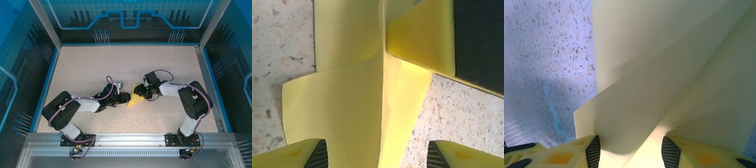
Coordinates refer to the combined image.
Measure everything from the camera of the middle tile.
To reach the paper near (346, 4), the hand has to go left.
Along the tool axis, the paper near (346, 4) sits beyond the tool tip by 7.4 cm.
